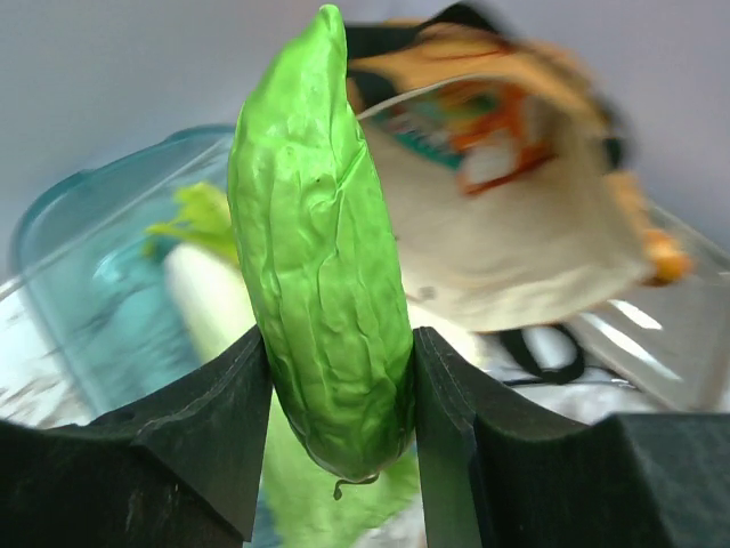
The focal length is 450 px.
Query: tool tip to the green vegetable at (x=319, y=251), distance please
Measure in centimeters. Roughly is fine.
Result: 5
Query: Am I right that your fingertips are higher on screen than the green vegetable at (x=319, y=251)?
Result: no
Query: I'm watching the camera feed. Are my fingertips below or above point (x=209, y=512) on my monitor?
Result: above
